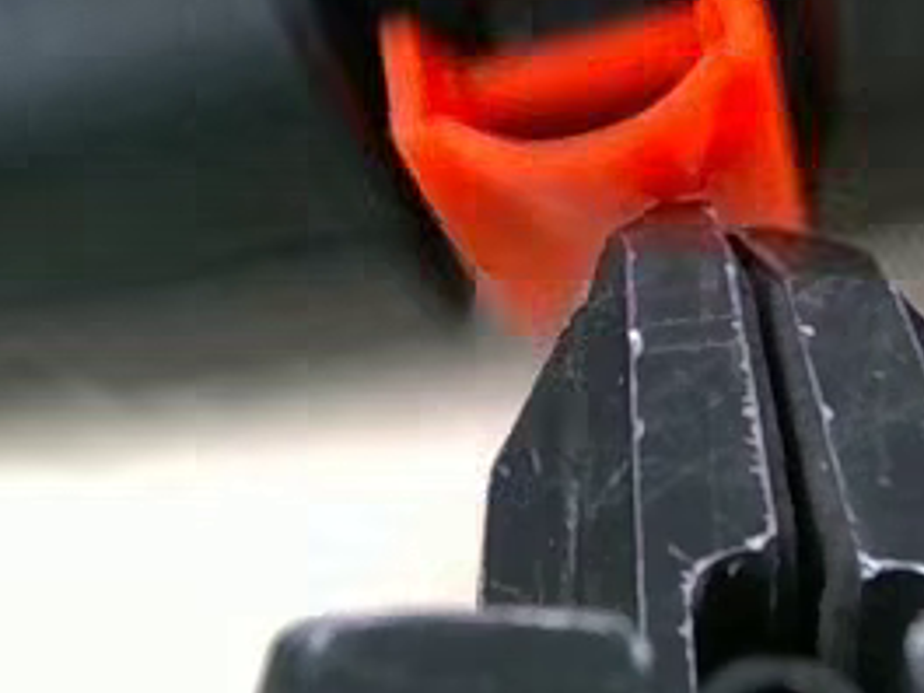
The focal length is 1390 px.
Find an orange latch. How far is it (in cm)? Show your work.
Position in the image: (547, 145)
Opposite edges: (418, 188), (783, 89)
Apparent size = √((783 - 418)² + (188 - 89)²) = 378 px
Actual size ≈ 2.6 cm
Depth = focal length · actual size / apparent size = 1390 · 2.6 / 378 = 9.6 cm
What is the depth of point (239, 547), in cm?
13.2
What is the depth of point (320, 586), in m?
0.128
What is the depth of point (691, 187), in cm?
9.9
